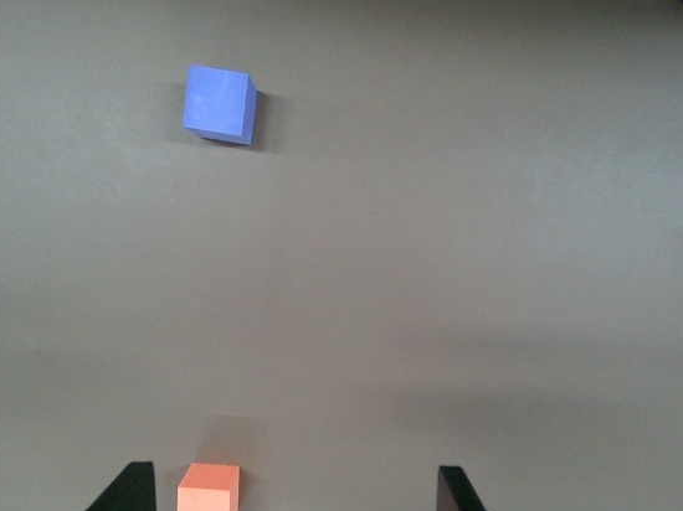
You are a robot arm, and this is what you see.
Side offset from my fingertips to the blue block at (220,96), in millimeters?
left by 96

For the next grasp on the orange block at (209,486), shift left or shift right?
left

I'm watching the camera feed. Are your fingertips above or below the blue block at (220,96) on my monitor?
below

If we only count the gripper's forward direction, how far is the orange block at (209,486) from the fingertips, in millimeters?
369

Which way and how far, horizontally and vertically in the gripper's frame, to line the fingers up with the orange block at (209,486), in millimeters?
left by 128, down by 201

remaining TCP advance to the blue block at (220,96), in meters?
0.337

